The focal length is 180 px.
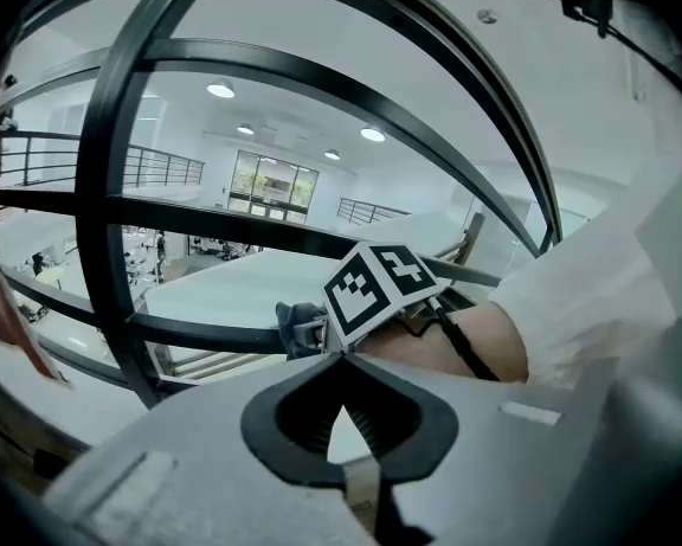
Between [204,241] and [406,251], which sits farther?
[204,241]

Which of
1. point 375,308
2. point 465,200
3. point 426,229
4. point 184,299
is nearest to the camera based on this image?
point 375,308

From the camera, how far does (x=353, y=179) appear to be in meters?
6.989

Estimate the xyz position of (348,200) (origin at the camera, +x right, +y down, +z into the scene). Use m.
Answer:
(0.309, -2.900, 6.857)

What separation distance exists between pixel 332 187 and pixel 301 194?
4.505 feet

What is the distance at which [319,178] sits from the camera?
7.015 m

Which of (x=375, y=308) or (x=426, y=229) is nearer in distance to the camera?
(x=375, y=308)

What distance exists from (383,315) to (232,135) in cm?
774.9

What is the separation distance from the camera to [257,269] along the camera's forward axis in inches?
66.29

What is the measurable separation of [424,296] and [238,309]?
2.062 m

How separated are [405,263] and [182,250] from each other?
863.0 cm

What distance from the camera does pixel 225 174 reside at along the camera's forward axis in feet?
18.619

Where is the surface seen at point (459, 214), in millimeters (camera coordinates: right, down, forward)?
(2867, -1387, 3735)

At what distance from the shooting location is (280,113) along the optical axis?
426.4 cm

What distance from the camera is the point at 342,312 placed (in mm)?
153

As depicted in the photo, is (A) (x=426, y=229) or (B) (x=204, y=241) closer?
(A) (x=426, y=229)

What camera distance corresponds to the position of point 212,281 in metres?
1.571

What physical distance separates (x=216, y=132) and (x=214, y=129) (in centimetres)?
9.6

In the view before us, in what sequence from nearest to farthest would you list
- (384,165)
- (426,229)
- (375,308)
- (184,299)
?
1. (375,308)
2. (184,299)
3. (426,229)
4. (384,165)

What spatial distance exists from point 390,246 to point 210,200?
26.969ft

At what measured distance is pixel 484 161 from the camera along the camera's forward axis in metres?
2.062

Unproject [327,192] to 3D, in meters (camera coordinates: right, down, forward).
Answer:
(-0.595, -3.519, 7.384)

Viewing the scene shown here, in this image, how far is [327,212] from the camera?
7.783m
